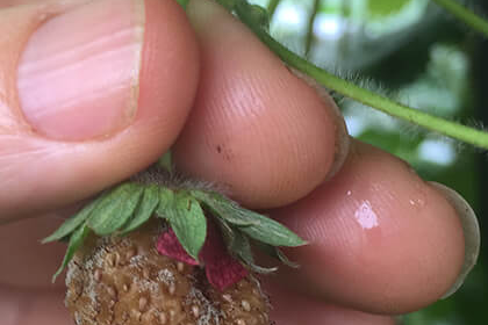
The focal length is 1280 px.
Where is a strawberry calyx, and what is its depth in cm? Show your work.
Position in the image: (183, 224)
Edges: (66, 219), (303, 243)
Apparent size = √((303 − 66)² + (243 − 219)²) = 238 px
Actual size ≈ 2.4 cm
Depth = focal length × actual size / apparent size = 1280 × 2.4 / 238 = 12.9 cm
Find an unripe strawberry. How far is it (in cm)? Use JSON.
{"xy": [174, 307], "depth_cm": 12.7}
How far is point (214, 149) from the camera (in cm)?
14.3
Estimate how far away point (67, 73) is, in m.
0.127
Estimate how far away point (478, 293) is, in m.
0.237
